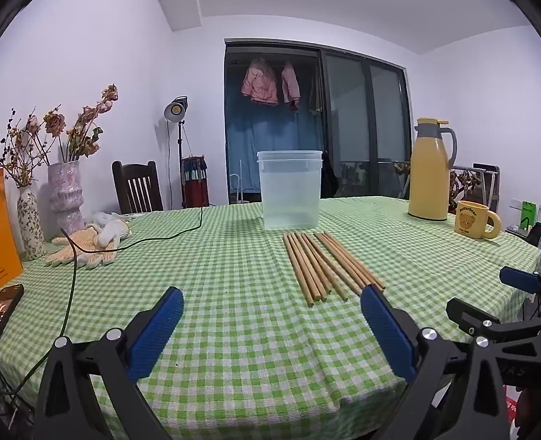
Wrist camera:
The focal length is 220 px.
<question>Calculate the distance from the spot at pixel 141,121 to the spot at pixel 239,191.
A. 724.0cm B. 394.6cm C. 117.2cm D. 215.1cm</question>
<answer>D. 215.1cm</answer>
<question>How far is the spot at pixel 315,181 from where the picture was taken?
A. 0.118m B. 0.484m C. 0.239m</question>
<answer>B. 0.484m</answer>
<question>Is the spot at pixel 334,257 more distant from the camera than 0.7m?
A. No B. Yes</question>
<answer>A. No</answer>
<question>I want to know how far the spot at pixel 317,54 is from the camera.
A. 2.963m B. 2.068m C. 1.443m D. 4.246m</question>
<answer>B. 2.068m</answer>
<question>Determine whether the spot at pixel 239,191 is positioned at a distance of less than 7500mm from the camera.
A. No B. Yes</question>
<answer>B. Yes</answer>
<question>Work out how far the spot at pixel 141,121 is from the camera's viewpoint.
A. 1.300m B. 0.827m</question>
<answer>A. 1.300m</answer>
